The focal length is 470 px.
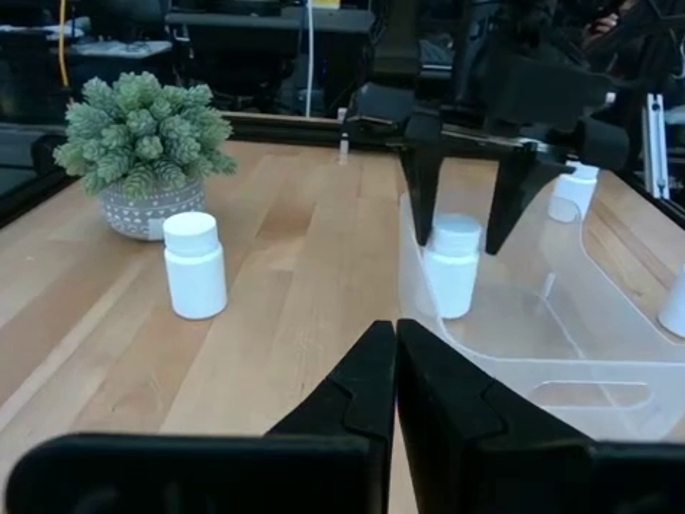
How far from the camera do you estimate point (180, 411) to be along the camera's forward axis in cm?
27.7

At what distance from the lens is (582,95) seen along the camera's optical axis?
0.830 feet

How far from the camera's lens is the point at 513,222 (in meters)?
0.35

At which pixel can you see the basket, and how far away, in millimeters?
[624, 375], 219 millimeters

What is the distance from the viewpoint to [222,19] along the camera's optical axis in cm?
105.7

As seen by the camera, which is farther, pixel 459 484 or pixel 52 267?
pixel 52 267

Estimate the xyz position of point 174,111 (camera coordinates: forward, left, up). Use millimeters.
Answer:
(410, 148, 128)

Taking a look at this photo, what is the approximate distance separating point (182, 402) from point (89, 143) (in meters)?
0.23

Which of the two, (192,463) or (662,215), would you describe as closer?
(192,463)

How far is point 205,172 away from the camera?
1.370 feet

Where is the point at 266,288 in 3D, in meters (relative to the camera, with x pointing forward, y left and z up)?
(0.395, 0.064, -0.026)

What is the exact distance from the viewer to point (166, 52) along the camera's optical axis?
210.5cm

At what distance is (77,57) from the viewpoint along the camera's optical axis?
1989mm

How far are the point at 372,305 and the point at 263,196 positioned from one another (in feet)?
0.81

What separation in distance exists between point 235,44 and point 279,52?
0.10 metres

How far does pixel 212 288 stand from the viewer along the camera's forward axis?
0.35 m

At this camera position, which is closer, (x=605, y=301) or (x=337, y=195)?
(x=605, y=301)

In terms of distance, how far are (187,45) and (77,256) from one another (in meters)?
0.86
